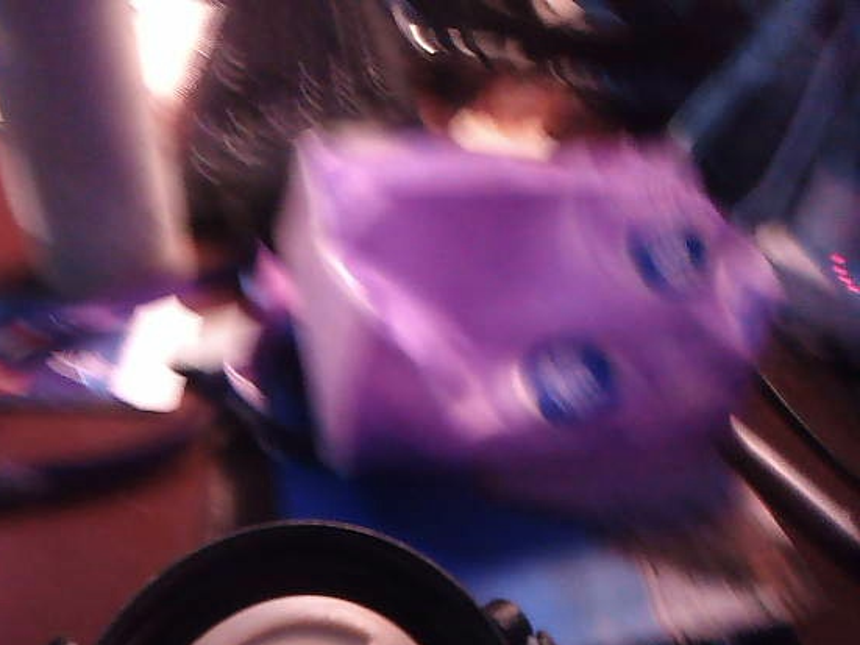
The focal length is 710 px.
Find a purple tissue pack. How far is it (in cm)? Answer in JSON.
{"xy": [517, 328], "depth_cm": 20.6}
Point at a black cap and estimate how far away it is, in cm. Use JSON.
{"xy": [306, 559], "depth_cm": 10.9}
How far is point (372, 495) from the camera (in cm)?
23.1
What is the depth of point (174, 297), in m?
0.31
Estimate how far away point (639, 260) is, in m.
0.21
